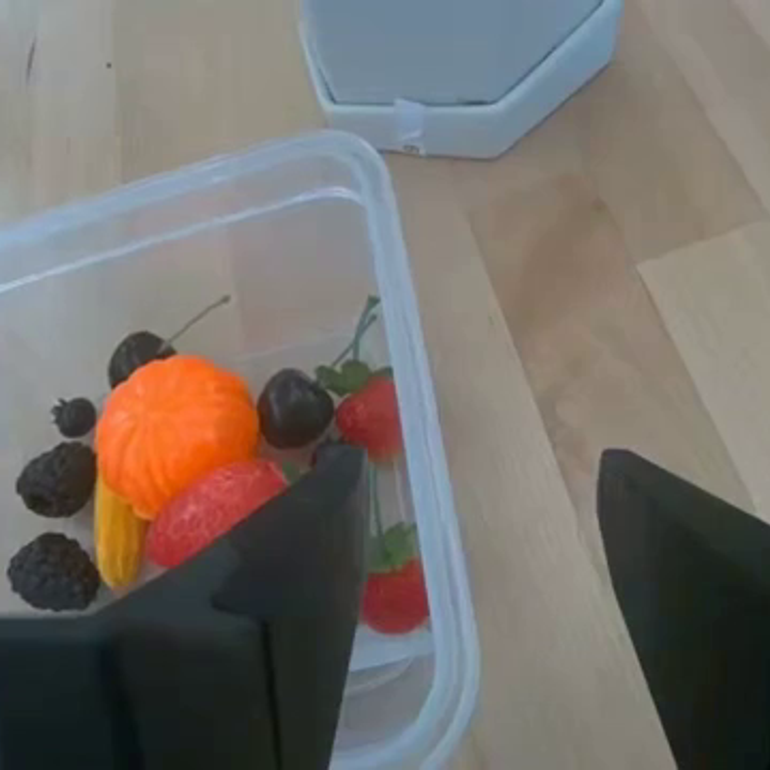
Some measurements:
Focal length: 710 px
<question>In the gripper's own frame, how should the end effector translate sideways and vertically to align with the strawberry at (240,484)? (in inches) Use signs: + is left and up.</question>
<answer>2.3, -1.4</answer>
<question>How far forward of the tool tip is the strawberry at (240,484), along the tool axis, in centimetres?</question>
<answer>7.1</answer>
